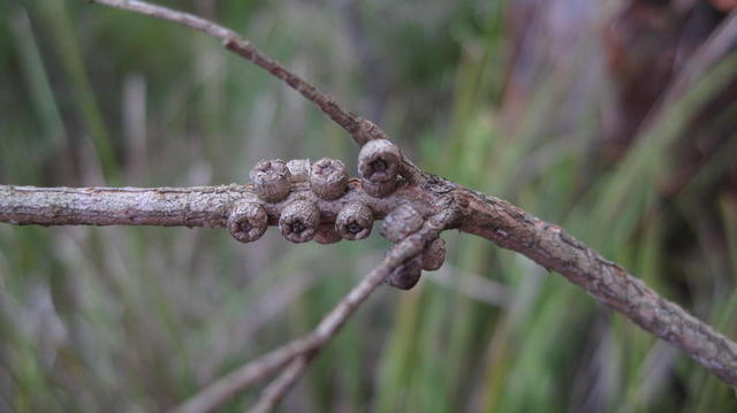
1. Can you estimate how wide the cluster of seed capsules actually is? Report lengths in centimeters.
Approximately 1.4 cm
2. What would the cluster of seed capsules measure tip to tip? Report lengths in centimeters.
Approximately 2.5 cm
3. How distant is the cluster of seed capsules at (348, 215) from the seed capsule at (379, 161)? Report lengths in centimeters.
Approximately 0.8 cm
